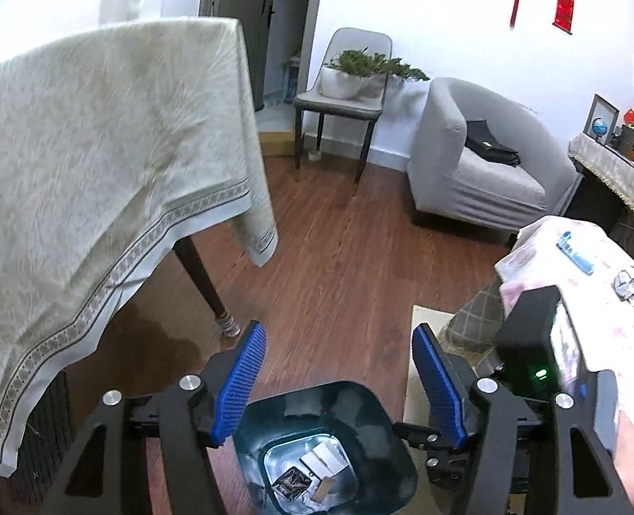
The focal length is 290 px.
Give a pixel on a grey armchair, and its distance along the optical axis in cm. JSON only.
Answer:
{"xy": [480, 162], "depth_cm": 102.6}

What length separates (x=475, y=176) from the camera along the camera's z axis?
0.98 metres

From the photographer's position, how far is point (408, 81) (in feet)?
4.41

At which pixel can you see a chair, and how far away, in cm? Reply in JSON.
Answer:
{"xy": [339, 106], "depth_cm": 114.2}

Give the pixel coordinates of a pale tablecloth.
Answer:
(82,167)

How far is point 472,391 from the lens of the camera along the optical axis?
7.4 cm

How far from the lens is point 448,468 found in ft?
0.42

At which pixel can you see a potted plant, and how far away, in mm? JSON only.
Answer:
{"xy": [363, 68], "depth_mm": 1039}

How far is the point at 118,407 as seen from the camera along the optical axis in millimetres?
66

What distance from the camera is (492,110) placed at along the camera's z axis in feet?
3.88

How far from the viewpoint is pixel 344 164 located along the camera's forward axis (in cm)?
166.3

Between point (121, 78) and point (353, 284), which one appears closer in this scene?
point (121, 78)

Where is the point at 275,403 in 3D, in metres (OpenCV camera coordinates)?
(-0.066, 0.221, 0.393)

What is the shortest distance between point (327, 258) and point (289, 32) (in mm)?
2744

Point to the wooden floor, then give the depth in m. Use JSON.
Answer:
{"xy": [339, 270], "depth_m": 0.985}

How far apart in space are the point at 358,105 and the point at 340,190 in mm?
435

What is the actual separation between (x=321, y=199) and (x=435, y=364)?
1.26 m

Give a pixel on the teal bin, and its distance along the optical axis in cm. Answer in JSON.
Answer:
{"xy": [377, 416], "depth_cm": 39.1}

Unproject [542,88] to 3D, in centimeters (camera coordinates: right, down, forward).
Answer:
(128.2, -98.1, 105.5)

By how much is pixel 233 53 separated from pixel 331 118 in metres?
1.46

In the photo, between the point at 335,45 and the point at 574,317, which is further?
the point at 335,45

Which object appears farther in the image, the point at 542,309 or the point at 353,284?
the point at 353,284

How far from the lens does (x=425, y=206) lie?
114.3 centimetres
